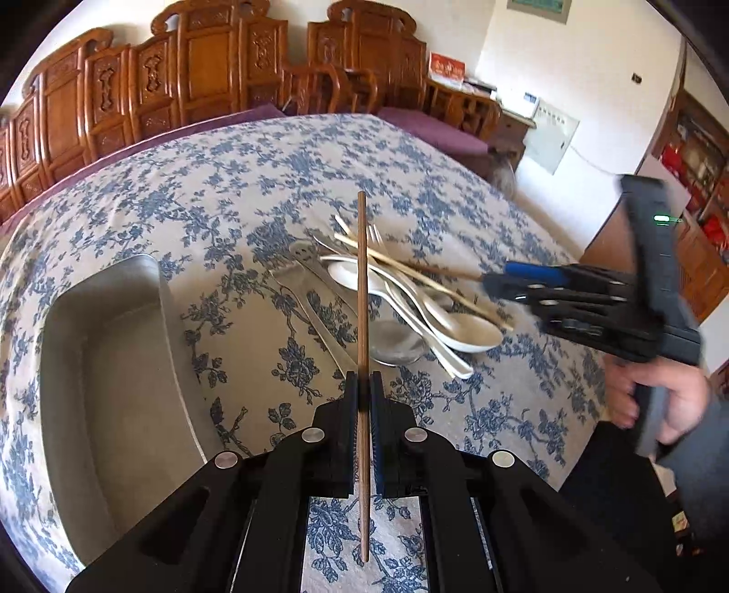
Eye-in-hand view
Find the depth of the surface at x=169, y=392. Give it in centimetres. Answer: 15.8
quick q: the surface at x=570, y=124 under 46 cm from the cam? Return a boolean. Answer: false
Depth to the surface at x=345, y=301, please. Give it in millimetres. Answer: 235
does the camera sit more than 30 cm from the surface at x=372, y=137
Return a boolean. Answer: true
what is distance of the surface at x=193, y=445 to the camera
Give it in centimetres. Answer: 14.2
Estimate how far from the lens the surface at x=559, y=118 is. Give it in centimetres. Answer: 106.1
